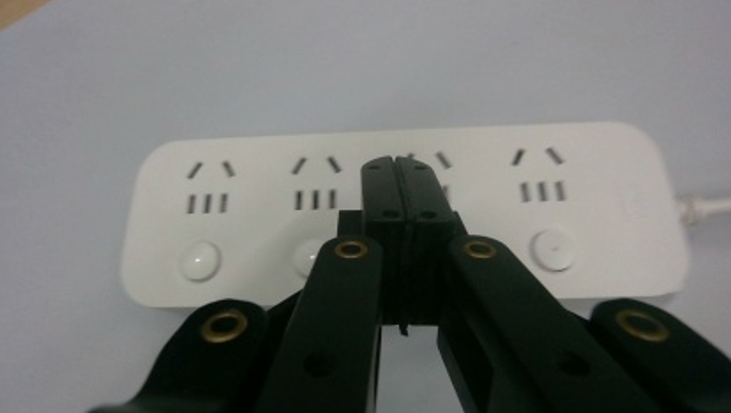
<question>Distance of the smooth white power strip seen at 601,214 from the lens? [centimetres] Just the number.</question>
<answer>13.7</answer>
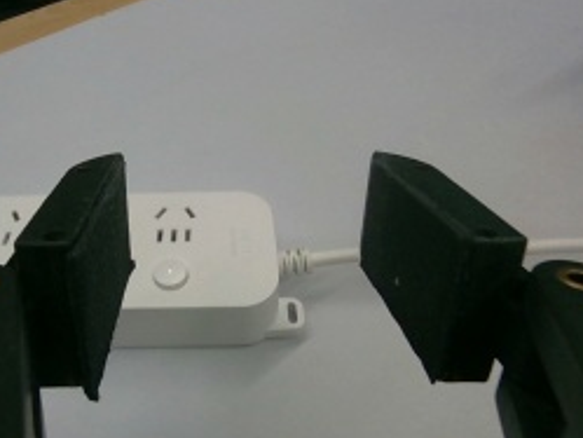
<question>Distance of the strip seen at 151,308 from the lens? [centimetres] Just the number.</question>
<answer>20.2</answer>
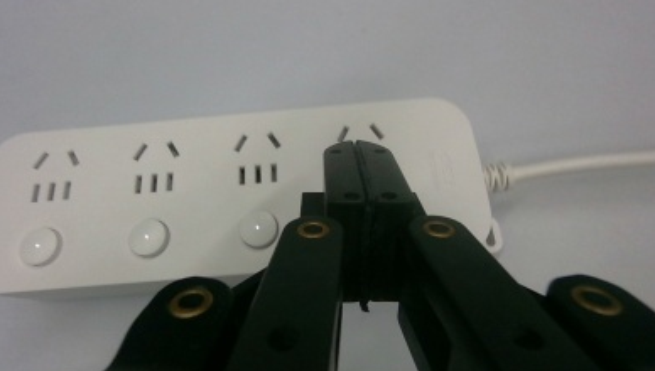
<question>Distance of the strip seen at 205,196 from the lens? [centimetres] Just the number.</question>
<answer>14.5</answer>
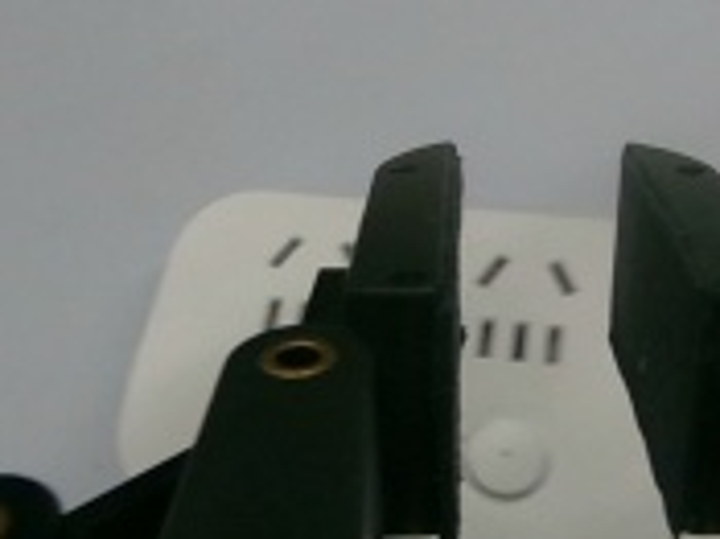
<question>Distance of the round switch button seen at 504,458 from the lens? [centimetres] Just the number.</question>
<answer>15.7</answer>
